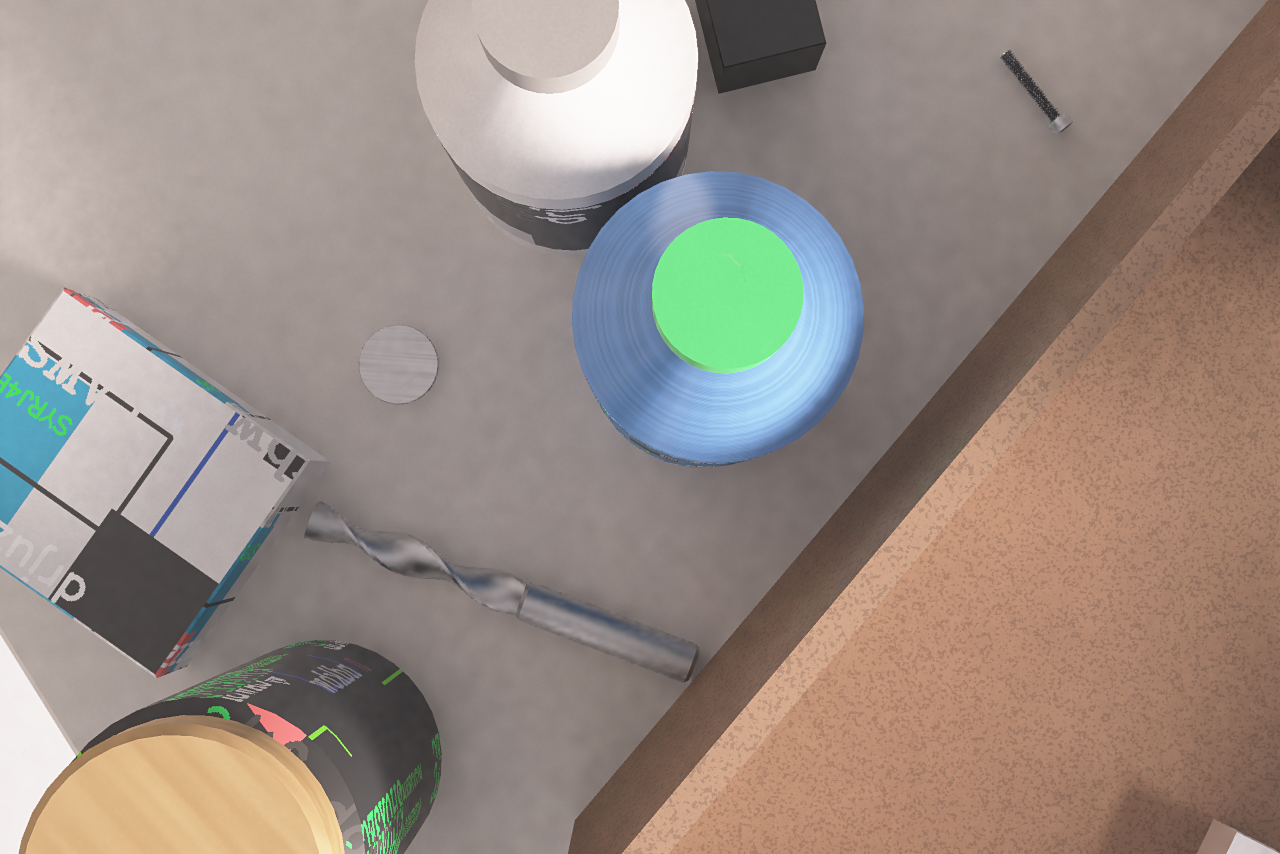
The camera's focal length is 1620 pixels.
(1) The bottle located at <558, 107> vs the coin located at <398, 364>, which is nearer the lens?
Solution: bottle
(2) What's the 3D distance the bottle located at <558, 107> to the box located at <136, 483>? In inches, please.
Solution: 6.5
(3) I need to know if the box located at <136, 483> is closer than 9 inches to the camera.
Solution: No.
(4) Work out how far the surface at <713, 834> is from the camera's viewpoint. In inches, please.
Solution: 17.8
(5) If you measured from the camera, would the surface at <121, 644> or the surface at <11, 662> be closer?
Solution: surface at <121, 644>
